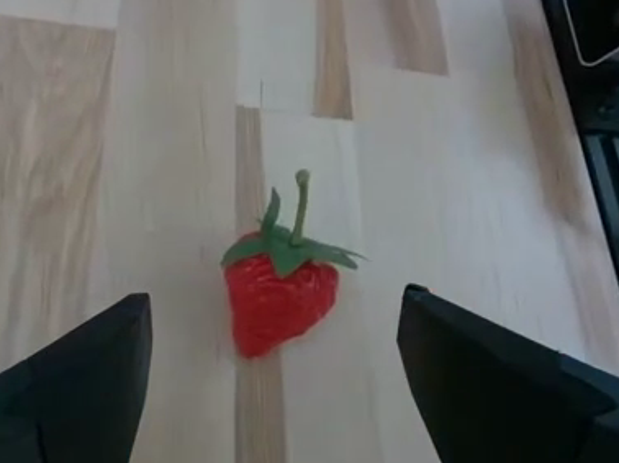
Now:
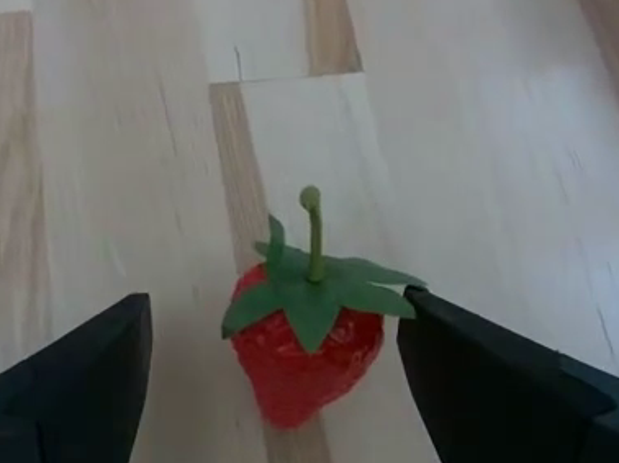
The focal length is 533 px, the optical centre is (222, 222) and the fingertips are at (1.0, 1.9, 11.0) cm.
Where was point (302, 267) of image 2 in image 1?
[286, 233]
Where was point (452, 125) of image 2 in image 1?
[414, 174]
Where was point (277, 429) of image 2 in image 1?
[246, 358]
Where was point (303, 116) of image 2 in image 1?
[303, 143]
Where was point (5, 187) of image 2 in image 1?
[75, 147]
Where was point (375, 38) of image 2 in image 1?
[367, 100]
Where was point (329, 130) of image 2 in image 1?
[322, 157]
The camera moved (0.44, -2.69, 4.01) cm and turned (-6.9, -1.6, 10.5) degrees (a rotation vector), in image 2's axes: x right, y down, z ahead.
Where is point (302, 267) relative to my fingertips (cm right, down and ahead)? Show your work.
In image 1: (286, 233)
Lens distortion: small
With the camera's turn undone = (286, 233) rotated by (6.9, 1.6, -10.5) degrees = (297, 156)
Disparity in y = 156 - 267 = -111 px
Pixels from centre = 156 - 222 = -66 px
Depth = (focal length · move down - pixels from centre · move ahead) / disparity = (533 · (-2.69) - (-66) · 4.01) / (-111) = (-1433.77 - (-264.66)) / (-111) = -1169.11 / (-111) = 10.5 cm
Right of the camera = (x - centre x) · depth / focal length = (302 - 222) · 10.5 / 533 = 1.6 cm
Down from the camera = (y - centre y) · depth / focal length = (267 - 222) · 10.5 / 533 = 0.9 cm
Offset = (right, down, depth) - fingertips = (1.6, 0.9, 10.5) - (1.0, 1.9, 11.0) = (0.6, -1.0, -0.5) cm
Between the fingers? maybe
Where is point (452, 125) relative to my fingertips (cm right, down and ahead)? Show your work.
In image 1: (414, 174)
Lens distortion: small
With the camera's turn undone = (414, 174) rotated by (6.9, 1.6, -10.5) degrees = (417, 71)
Disparity in y = 71 - 125 = -54 px
Pixels from centre = 71 - 222 = -151 px
Depth = (focal length · move down - pixels from centre · move ahead) / disparity = (533 · (-2.69) - (-151) · 4.01) / (-54) = (-1433.77 - (-605.51)) / (-54) = -828.26 / (-54) = 15.3 cm
Right of the camera = (x - centre x) · depth / focal length = (452 - 222) · 15.3 / 533 = 6.6 cm
Down from the camera = (y - centre y) · depth / focal length = (125 - 222) · 15.3 / 533 = -2.8 cm
Offset = (right, down, depth) - fingertips = (6.6, -2.8, 15.3) - (1.0, 1.9, 11.0) = (5.6, -4.7, 4.3) cm
Between the fingers? no
